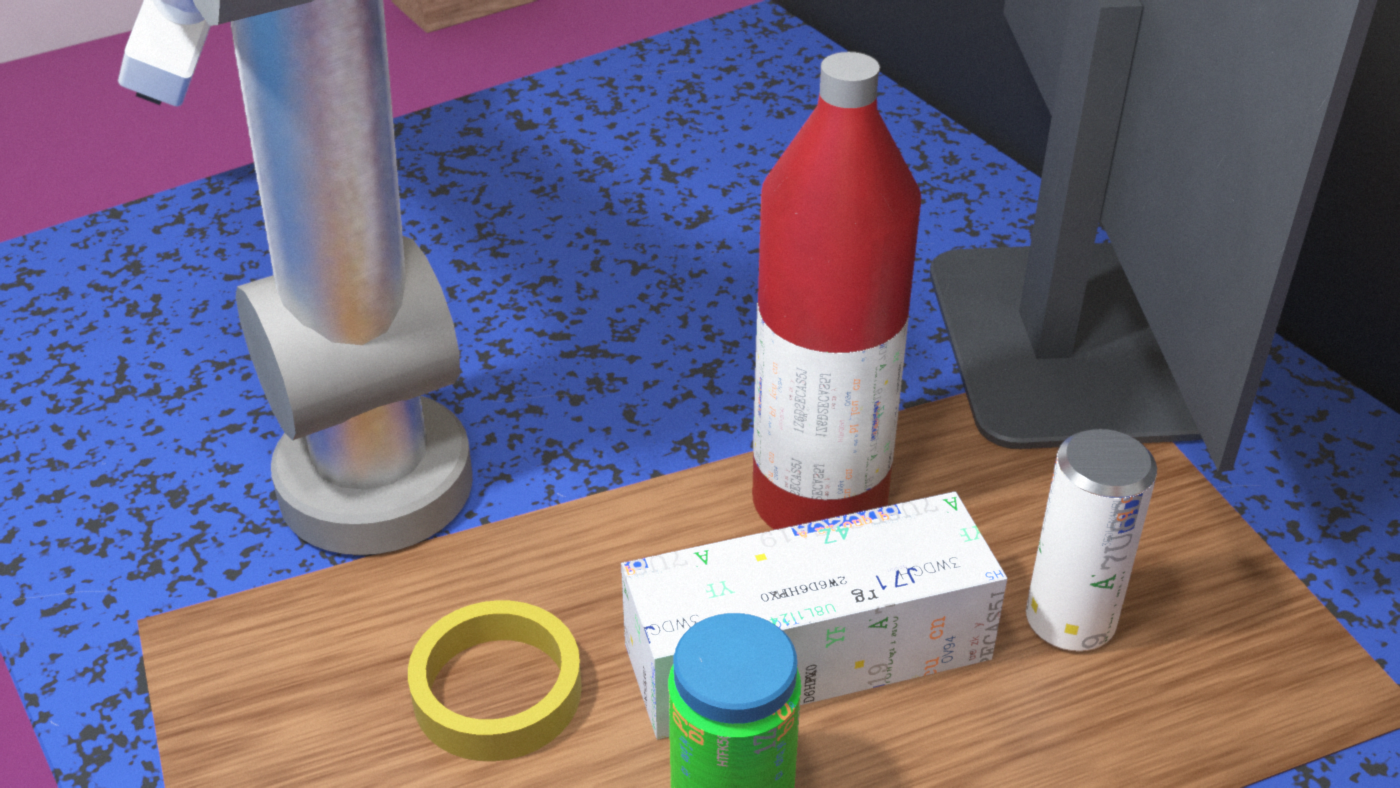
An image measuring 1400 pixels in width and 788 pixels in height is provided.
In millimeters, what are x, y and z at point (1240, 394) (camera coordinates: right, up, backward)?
(281, 0, -813)

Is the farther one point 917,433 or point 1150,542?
point 917,433

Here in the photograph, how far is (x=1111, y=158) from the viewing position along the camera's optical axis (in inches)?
39.21

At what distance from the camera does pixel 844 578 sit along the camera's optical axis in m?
0.863

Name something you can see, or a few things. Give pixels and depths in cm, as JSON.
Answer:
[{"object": "jar", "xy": [734, 705], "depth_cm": 74.7}, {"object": "box", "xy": [828, 598], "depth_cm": 85.2}]

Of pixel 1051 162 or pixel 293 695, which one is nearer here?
pixel 293 695

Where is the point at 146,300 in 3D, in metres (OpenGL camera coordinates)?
(-0.415, 0.070, -1.173)

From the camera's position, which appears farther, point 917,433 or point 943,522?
point 917,433

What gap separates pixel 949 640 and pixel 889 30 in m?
0.705

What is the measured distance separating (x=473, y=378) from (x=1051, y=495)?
1.423 ft

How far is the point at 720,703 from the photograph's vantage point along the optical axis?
2.453 ft

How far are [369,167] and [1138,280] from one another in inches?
18.46

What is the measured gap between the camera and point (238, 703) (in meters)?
0.886

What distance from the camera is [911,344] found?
3.719ft

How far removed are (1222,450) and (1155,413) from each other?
220 mm

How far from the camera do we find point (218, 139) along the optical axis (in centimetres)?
251.2

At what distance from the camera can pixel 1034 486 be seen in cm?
101.9

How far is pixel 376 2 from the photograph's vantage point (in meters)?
0.746
